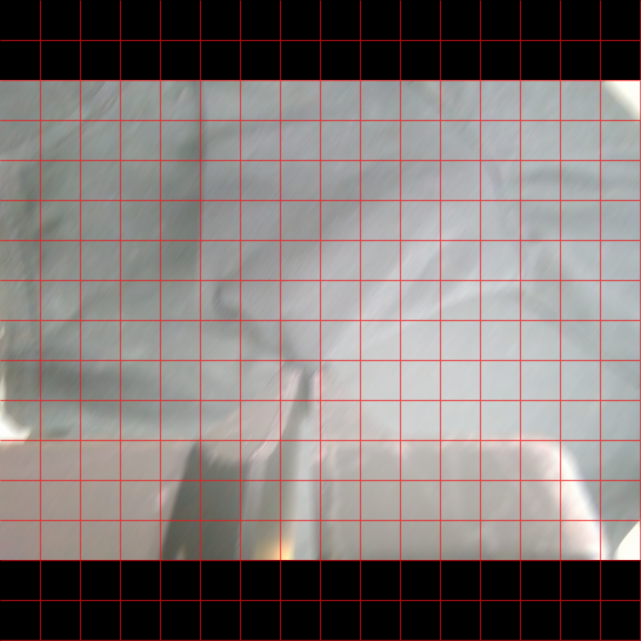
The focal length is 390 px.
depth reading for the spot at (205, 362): 20 centimetres
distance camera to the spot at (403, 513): 3 centimetres
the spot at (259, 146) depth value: 18 centimetres
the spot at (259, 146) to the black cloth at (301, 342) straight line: 9 centimetres
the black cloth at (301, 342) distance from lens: 16 centimetres
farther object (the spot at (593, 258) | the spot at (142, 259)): the spot at (593, 258)
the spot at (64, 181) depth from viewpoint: 16 centimetres
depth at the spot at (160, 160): 17 centimetres
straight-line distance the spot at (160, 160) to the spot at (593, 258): 29 centimetres
